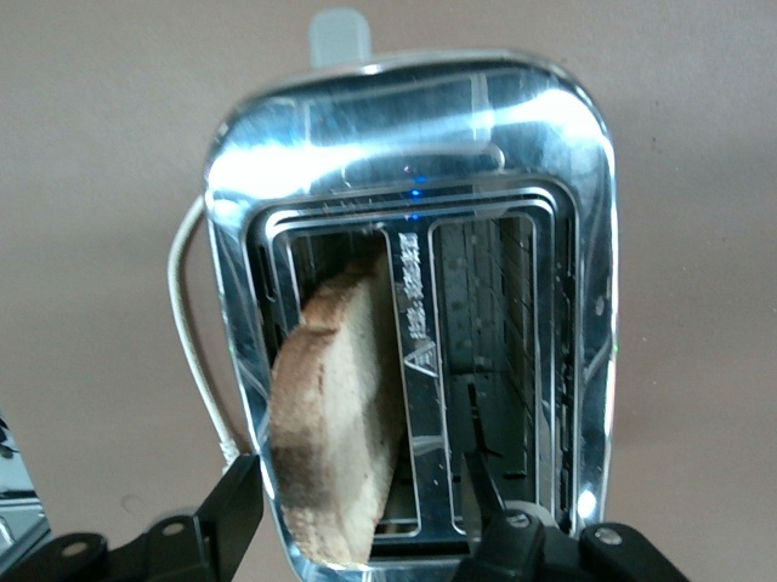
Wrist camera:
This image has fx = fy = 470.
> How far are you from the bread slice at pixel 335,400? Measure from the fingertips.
The fingertips are 1 in from the bread slice at pixel 335,400.
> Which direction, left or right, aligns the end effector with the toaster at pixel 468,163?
The toaster at pixel 468,163? right.
